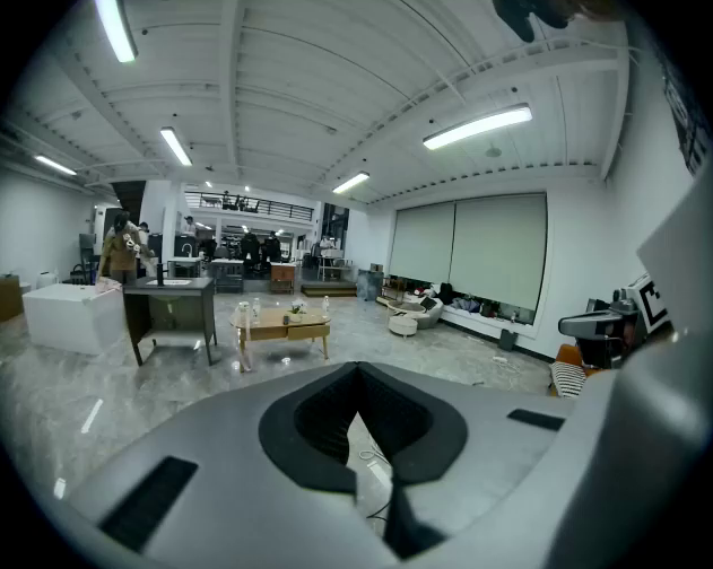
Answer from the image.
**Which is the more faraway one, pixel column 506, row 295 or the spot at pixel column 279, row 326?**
pixel column 506, row 295

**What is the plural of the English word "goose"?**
The plural of "goose" is "geese".

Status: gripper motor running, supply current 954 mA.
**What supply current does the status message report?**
The status message reports a supply current of 954 mA.

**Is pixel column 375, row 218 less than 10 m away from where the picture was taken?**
Yep.

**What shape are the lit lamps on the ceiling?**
The ceiling lamps are long, narrow rectangles.

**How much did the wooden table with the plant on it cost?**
The photo can't show what the wooden table cost, so I can't tell.

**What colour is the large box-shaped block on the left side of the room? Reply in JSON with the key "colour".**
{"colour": "white"}

